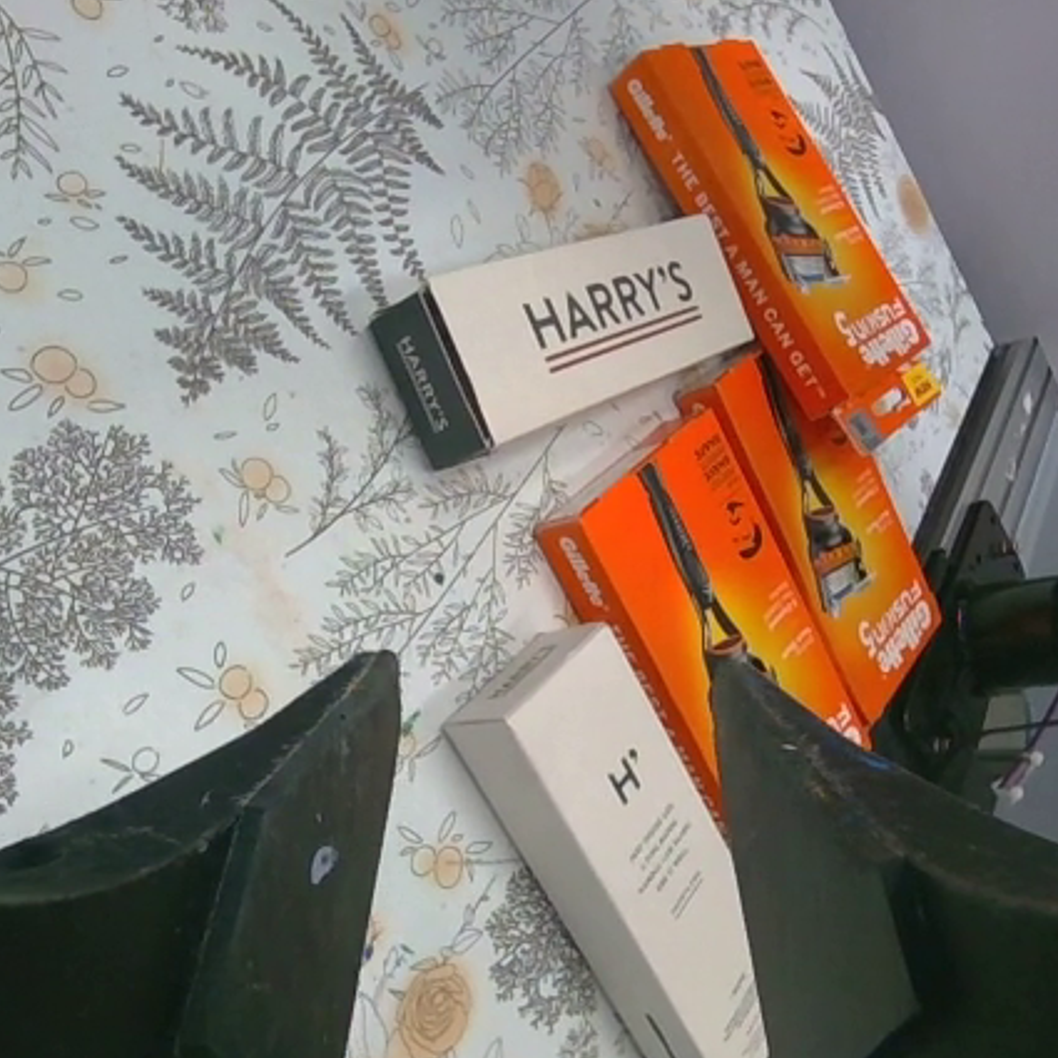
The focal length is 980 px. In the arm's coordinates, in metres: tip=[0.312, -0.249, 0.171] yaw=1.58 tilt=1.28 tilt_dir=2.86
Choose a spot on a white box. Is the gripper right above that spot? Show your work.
White box: at (573, 763)
Going straight down, the gripper lands at: (165, 749)
Offset right in the image ≈ 0.114 m
Offset up in the image ≈ 0.002 m
Image right, in the arm's axes = (cos(yaw), sin(yaw)) = (cos(1.58), sin(1.58)) = (-0.009, 1.000)
Image up, in the arm's axes = (-sin(yaw), cos(yaw)) = (-1.000, -0.009)
Move = offset right × image right + offset up × image up = 0.114 × (-0.009, 1.000) + 0.002 × (-1.000, -0.009) = (-0.003, 0.114) m
New position = tip + move = (0.312, -0.249) + (-0.003, 0.114) = (0.309, -0.135) m
Length of the move = √((-0.003)² + 0.114²) = 0.114 m
Lined up (within 0.02 m)? 0.114 ≥ 0.02, so no
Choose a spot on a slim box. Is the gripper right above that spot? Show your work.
Slim box: at (509, 347)
Going straight down, the gripper lands at: (165, 749)
Offset right in the image ≈ 0.080 m
Offset up in the image ≈ 0.130 m
Image right, in the arm's axes = (cos(yaw), sin(yaw)) = (cos(1.58), sin(1.58)) = (-0.009, 1.000)
Image up, in the arm's axes = (-sin(yaw), cos(yaw)) = (-1.000, -0.009)
Move = offset right × image right + offset up × image up = 0.080 × (-0.009, 1.000) + 0.130 × (-1.000, -0.009) = (-0.131, 0.079) m
New position = tip + move = (0.312, -0.249) + (-0.131, 0.079) = (0.181, -0.170) m
Length of the move = √((-0.131)² + 0.079²) = 0.153 m
Lined up (within 0.02 m)? 0.153 ≥ 0.02, so no
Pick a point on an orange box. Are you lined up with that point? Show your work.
Orange box: at (822, 496)
Going straight down, the gripper lands at: (165, 749)
Offset right in the image ≈ 0.282 m
Offset up in the image ≈ 0.135 m
Image right, in the arm's axes = (cos(yaw), sin(yaw)) = (cos(1.58), sin(1.58)) = (-0.009, 1.000)
Image up, in the arm's axes = (-sin(yaw), cos(yaw)) = (-1.000, -0.009)
Move = offset right × image right + offset up × image up = 0.282 × (-0.009, 1.000) + 0.135 × (-1.000, -0.009) = (-0.138, 0.281) m
New position = tip + move = (0.312, -0.249) + (-0.138, 0.281) = (0.174, 0.032) m
Length of the move = √((-0.138)² + 0.281²) = 0.313 m
Lined up (within 0.02 m)? 0.313 ≥ 0.02, so no
